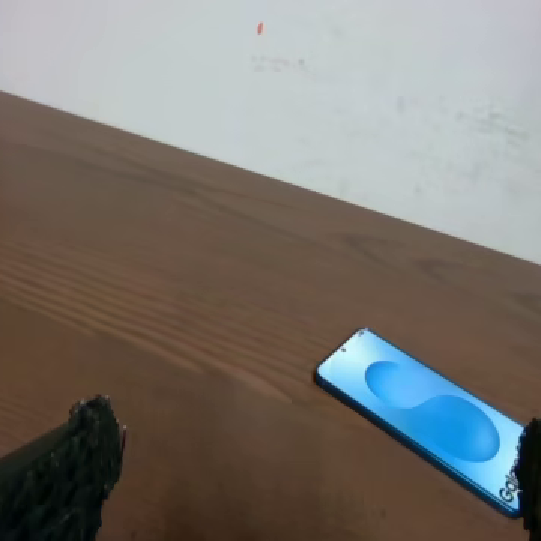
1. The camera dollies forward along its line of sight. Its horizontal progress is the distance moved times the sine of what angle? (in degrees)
57
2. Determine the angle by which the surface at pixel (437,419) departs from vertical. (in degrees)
89
